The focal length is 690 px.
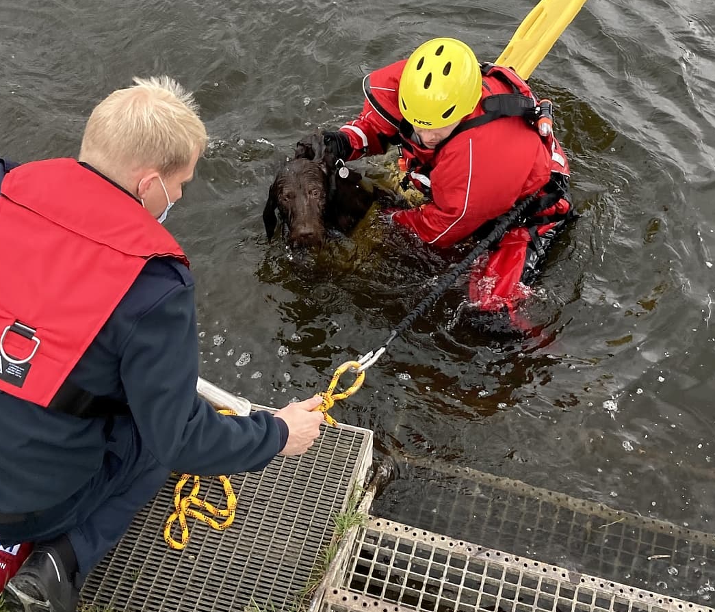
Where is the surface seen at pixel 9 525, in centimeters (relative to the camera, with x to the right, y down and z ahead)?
(-138, 87, 280)

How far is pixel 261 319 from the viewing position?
212 inches

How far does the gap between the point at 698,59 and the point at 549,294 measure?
386 cm

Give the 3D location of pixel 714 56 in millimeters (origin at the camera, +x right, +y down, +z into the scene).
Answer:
(3902, -2728, 7318)

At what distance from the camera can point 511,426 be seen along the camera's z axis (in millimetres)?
4667

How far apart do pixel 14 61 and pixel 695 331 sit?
7106 mm

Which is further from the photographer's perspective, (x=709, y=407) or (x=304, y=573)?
(x=709, y=407)

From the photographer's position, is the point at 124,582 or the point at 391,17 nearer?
the point at 124,582

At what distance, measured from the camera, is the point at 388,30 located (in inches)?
301

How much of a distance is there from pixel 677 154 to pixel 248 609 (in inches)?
218

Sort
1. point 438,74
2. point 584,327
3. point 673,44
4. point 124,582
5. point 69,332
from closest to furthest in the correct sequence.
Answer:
1. point 69,332
2. point 124,582
3. point 438,74
4. point 584,327
5. point 673,44

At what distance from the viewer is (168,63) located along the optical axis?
729 cm

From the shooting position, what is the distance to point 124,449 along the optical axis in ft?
9.95

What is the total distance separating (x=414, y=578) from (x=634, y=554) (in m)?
1.30

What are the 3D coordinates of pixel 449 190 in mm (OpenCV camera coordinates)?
(635, -799, 4710)

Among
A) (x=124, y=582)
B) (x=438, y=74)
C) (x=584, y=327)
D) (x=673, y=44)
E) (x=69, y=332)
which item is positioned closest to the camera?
(x=69, y=332)

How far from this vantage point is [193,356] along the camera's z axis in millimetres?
2433

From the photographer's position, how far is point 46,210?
87.4 inches

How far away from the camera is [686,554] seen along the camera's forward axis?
388cm

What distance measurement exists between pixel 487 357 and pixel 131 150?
11.2ft

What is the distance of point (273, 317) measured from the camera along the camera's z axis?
17.7 ft

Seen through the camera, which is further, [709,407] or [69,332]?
[709,407]

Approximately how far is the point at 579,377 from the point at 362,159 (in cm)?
268
